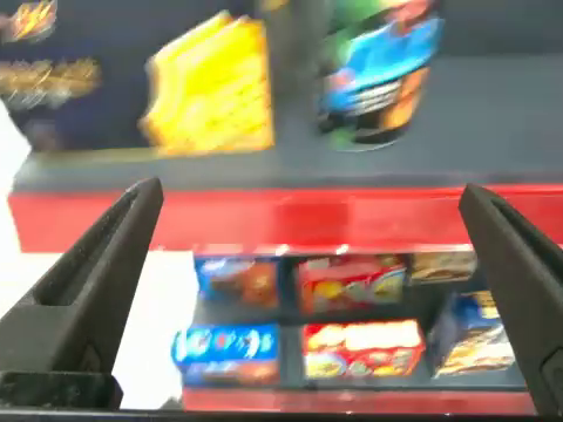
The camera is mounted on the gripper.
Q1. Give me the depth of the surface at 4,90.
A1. 21.2cm

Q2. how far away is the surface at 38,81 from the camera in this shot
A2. 20.9cm

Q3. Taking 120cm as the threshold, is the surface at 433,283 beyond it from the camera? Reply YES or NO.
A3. NO

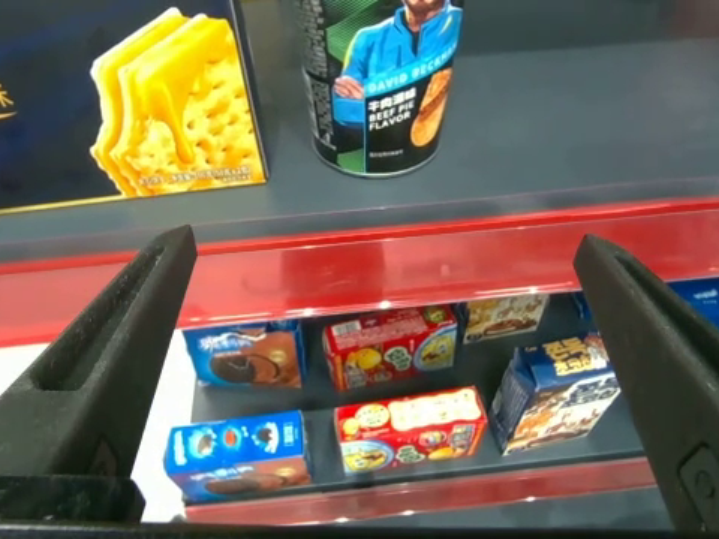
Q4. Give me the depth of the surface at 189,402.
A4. 55.9cm

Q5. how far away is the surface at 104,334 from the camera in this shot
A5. 8.9cm

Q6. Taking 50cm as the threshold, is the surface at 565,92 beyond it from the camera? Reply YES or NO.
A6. NO

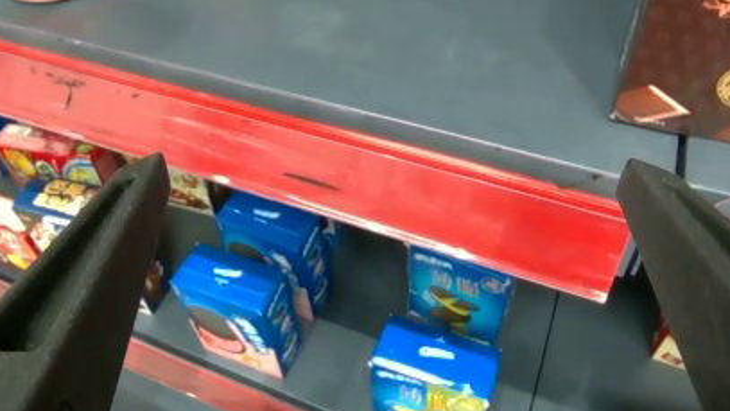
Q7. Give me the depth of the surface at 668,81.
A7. 20.7cm

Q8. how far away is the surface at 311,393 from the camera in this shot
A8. 58.7cm

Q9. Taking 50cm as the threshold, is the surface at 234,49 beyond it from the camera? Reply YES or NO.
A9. NO

